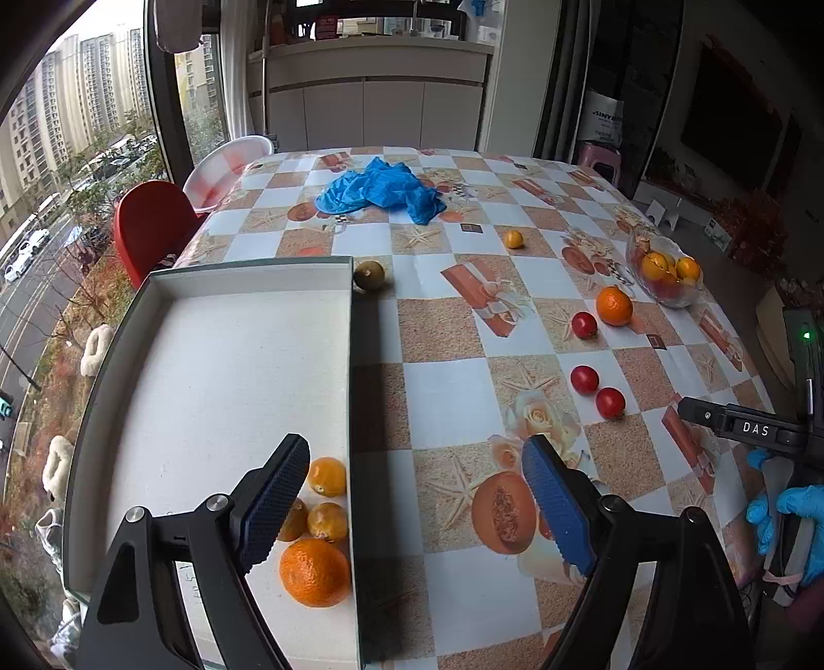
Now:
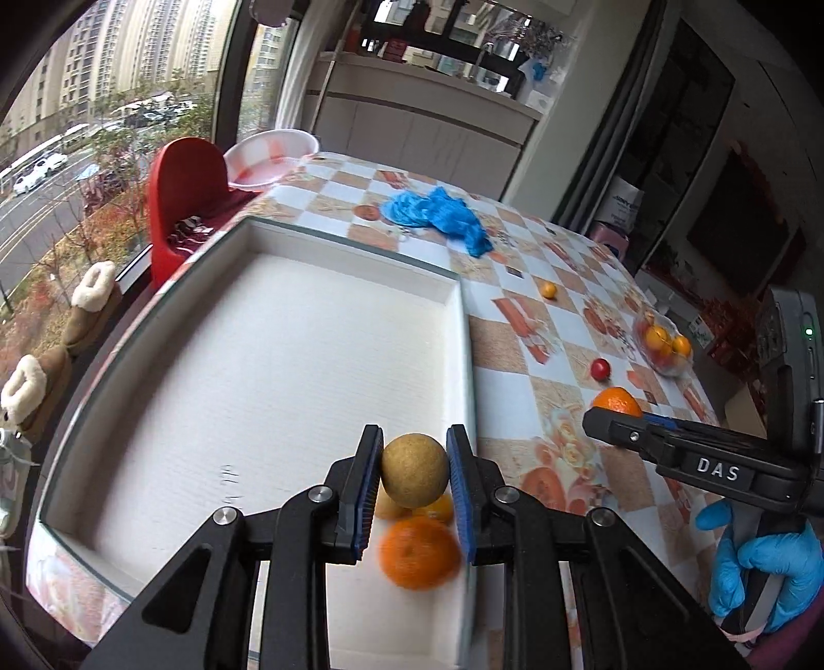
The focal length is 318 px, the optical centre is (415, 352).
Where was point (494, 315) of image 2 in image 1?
[441, 290]
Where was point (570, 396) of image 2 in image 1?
[543, 370]
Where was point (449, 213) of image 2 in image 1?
[386, 184]
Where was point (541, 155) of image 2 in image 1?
[505, 88]
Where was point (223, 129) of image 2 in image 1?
[176, 161]
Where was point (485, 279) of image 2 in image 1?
[433, 248]
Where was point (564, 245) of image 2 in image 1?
[538, 178]
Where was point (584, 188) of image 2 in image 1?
[560, 111]
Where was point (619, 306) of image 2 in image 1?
[611, 234]
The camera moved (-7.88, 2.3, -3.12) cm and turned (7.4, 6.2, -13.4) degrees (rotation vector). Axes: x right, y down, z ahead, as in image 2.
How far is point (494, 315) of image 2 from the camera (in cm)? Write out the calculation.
Match in image 1: (441, 290)
Lens distortion: small
Corrected for the turn = (441, 290) rotated by (-7.4, -6.2, 13.4) degrees = (415, 335)
Disparity in x = 415 - 494 = -79 px
Pixels from centre = 415 - 415 = 0 px
Depth = (focal length · move right - pixels from centre · move ahead) / disparity = (318 · (-7.88) - 0 · (-3.12)) / (-79) = (-2505.84 - 0) / (-79) = -2505.84 / (-79) = 31.7 cm
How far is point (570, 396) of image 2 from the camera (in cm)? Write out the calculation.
Match in image 1: (543, 370)
Lens distortion: too large to triangulate
Depth by eye ≈ 27.0 cm
